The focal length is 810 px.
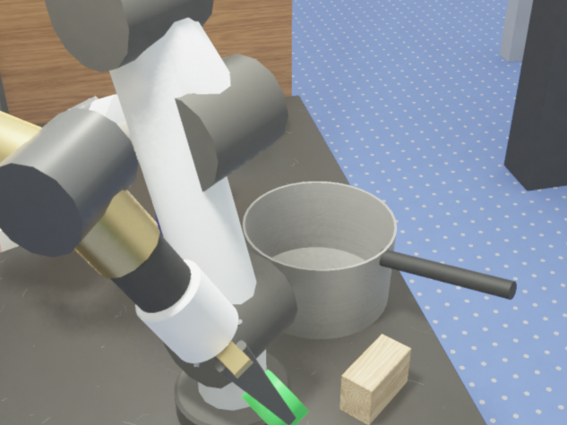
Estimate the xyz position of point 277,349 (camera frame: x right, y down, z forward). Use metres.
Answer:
(-0.008, 0.173, 1.027)

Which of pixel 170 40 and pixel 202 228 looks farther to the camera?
pixel 202 228

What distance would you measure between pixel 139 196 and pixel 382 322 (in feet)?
1.553

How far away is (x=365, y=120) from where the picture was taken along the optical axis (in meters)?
2.912

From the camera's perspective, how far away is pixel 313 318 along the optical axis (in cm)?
102.1

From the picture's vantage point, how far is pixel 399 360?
93.2cm

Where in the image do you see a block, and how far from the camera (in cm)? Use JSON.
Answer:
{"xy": [374, 378], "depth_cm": 90.7}

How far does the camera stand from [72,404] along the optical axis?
952 mm

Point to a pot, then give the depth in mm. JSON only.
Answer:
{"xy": [337, 242], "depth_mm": 1185}

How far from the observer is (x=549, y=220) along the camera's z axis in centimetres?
239.7

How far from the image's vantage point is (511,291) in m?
0.908

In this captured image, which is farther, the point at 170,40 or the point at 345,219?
the point at 345,219

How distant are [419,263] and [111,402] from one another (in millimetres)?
400

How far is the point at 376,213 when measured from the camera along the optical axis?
3.649 feet

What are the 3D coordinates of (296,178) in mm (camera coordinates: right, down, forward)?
(23, -57, 1361)

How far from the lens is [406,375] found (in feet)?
3.177

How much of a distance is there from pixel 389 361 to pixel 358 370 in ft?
0.126

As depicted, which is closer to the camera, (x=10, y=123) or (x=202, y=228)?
(x=10, y=123)

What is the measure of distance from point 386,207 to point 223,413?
36.1cm
